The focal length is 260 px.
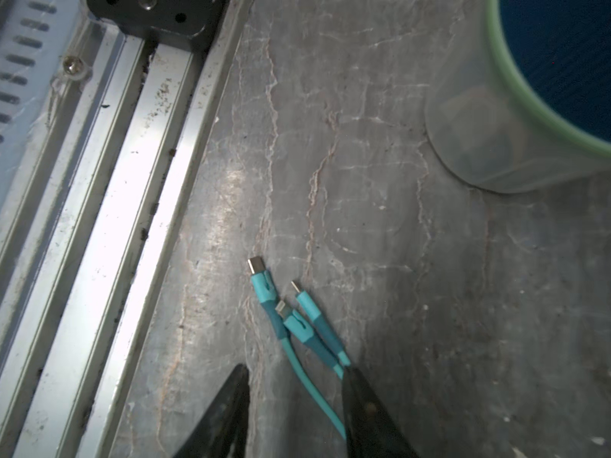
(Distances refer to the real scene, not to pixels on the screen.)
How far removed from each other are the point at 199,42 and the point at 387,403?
203 millimetres

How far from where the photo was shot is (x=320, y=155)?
141 millimetres

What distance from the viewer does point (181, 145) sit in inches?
5.51

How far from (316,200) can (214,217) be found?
55mm

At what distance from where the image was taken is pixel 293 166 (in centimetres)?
14.0

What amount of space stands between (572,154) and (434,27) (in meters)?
0.109

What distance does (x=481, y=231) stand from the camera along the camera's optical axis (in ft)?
0.452

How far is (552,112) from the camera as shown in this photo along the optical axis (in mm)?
79

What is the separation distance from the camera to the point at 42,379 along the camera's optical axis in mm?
123

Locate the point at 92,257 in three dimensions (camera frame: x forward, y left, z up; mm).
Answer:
(131, 111, -14)

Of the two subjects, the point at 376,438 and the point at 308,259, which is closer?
the point at 376,438

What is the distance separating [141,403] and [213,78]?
0.537 feet

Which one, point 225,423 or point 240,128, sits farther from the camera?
point 240,128

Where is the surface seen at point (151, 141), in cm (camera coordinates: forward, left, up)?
(14.0, 8.5, 4.5)

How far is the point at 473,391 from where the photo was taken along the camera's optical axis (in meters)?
0.128

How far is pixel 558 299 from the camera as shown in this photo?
0.135 metres

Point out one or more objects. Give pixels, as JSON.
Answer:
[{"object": "teal cable", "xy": [319, 400]}]

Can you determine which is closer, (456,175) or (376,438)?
(376,438)
